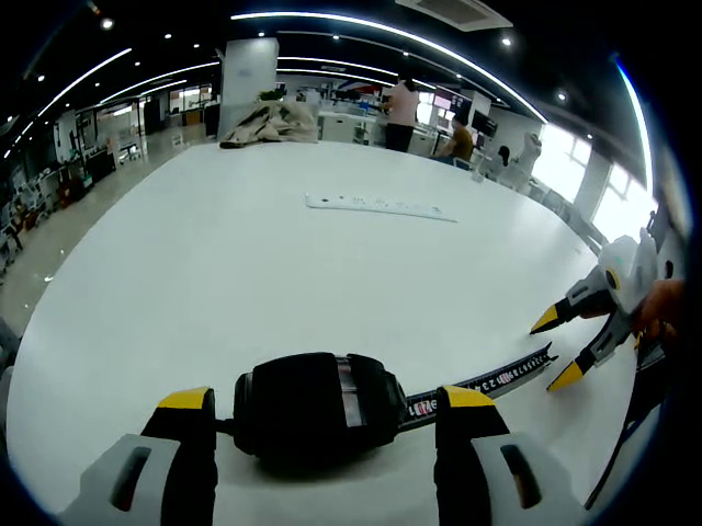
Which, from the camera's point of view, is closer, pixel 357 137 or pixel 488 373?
pixel 488 373

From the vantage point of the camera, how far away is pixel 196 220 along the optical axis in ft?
0.969

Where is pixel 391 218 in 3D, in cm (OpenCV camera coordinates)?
(9.0, -9.9, 36.9)

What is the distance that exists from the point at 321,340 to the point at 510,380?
0.188 metres

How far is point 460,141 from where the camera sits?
2.415m

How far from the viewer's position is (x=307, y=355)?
0.296ft

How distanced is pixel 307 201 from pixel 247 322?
0.249m

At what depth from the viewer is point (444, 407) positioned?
82 millimetres

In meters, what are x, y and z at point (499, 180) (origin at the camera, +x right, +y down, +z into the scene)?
(2.547, -1.533, 2.738)

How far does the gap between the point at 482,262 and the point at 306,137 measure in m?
0.763

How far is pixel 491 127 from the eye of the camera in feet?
9.659

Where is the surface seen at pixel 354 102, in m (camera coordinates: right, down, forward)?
(0.437, -4.215, 4.399)

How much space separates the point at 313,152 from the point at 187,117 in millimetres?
6019

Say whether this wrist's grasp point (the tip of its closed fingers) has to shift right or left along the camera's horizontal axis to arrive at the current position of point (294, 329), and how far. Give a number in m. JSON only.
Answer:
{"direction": "left", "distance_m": 0.040}

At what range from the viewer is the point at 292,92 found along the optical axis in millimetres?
4456

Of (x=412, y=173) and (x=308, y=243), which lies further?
(x=412, y=173)

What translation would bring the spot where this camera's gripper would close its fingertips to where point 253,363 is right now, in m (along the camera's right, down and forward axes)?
(-0.068, 0.008, 0.050)

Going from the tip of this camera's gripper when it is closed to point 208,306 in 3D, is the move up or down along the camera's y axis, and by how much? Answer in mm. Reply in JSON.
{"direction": "up", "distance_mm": 32}

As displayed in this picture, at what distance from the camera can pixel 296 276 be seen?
240 mm

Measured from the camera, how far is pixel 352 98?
4.475 meters

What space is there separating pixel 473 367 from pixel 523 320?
0.463 feet

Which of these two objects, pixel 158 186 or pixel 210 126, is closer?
pixel 158 186

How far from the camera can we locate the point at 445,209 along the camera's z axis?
0.453 metres

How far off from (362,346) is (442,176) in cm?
73.6

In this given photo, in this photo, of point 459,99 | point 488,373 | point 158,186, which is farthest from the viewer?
point 459,99

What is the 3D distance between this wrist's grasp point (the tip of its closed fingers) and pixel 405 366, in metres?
0.087

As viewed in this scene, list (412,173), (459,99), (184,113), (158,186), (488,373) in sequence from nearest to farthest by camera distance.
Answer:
1. (488,373)
2. (158,186)
3. (412,173)
4. (459,99)
5. (184,113)
